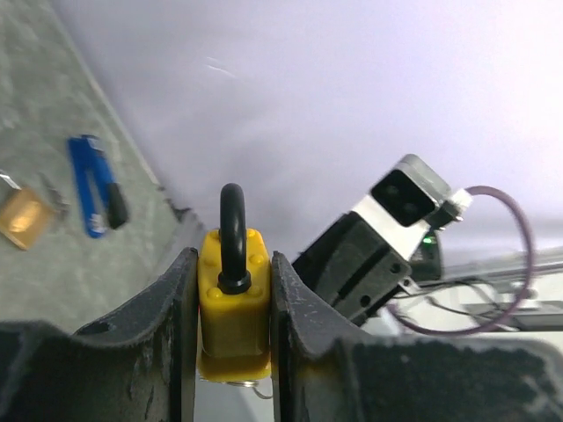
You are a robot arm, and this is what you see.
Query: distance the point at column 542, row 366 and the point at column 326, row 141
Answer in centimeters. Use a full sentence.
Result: The distance of the point at column 542, row 366 from the point at column 326, row 141 is about 68.0 cm.
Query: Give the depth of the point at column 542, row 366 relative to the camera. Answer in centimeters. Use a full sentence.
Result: The estimated depth of the point at column 542, row 366 from the camera is 3.4 cm.
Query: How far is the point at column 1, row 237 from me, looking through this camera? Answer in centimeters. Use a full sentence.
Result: In camera coordinates, the point at column 1, row 237 has a depth of 41.4 cm.
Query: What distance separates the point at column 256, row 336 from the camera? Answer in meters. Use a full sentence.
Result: In camera coordinates, the point at column 256, row 336 has a depth of 0.122 m.
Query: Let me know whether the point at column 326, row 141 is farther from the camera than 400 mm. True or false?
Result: True.
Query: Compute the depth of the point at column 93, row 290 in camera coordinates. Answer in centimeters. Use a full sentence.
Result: From the viewpoint of this photo, the point at column 93, row 290 is 52.3 cm away.
